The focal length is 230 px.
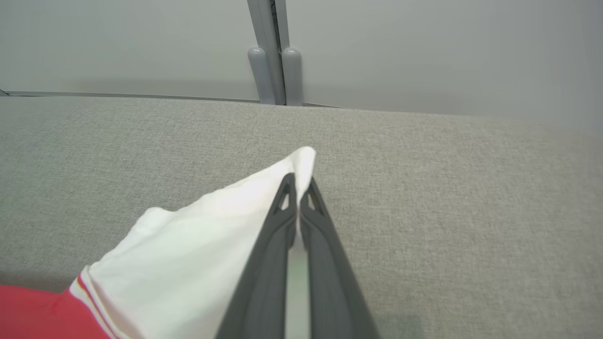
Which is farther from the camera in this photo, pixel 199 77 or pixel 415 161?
pixel 199 77

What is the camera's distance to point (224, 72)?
51.9 cm

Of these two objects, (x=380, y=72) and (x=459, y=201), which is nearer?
(x=459, y=201)

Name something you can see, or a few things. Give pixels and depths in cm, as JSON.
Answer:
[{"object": "plain pale wall", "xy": [424, 47], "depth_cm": 40.4}, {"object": "grey metal post", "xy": [268, 24], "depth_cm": 41.6}]

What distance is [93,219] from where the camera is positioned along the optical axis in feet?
0.604

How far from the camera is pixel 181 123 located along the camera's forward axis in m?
0.239

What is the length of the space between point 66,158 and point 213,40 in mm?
339

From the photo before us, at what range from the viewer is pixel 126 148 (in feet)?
0.725

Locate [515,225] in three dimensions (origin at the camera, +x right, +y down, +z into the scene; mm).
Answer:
(166, 46, 171)

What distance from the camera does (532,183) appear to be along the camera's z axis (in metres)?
0.188

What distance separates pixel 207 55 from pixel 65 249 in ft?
1.421

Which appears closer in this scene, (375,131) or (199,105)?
(375,131)

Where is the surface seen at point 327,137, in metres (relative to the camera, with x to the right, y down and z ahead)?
(0.026, -0.028, 0.220)

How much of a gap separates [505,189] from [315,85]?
1.353 feet

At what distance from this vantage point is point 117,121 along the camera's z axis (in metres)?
0.245

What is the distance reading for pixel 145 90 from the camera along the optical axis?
0.607m

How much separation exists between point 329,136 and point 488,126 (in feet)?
0.536

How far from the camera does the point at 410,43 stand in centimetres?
40.1
